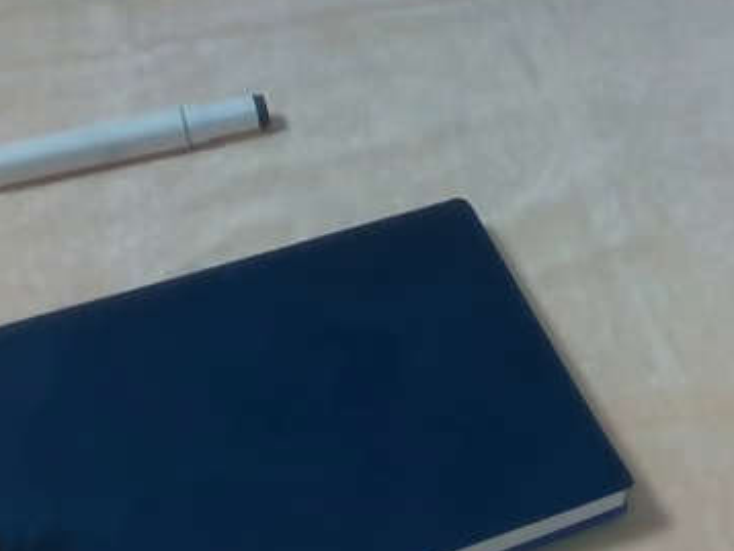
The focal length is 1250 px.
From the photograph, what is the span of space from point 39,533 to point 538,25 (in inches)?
13.00

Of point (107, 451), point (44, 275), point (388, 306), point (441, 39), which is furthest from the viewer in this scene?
point (441, 39)

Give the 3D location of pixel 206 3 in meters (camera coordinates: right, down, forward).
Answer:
(-0.078, -0.133, 0.617)

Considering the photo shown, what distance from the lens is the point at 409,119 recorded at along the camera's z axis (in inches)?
21.72

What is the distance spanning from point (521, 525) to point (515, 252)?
0.135 meters

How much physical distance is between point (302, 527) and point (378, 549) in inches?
1.01

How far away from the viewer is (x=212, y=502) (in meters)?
0.407

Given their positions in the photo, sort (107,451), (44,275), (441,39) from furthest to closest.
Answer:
1. (441,39)
2. (44,275)
3. (107,451)

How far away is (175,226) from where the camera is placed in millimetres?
516

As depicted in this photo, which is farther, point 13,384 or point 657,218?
point 657,218

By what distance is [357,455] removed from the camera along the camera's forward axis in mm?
415

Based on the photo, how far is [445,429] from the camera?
41.9cm

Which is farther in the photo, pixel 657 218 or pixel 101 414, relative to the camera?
pixel 657 218

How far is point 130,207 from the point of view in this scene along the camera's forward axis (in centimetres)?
52.4

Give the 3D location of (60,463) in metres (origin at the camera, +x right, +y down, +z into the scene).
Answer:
(-0.101, 0.062, 0.422)

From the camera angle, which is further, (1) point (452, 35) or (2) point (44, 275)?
(1) point (452, 35)

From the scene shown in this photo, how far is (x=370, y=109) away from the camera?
0.558 meters

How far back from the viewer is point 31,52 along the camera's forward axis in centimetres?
59.6

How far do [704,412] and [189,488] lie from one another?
0.592ft

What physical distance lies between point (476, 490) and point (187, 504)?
0.093 m

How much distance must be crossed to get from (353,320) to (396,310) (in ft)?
0.053

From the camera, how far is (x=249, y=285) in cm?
47.1

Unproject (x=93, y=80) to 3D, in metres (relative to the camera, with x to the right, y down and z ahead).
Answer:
(-0.124, -0.089, 0.581)
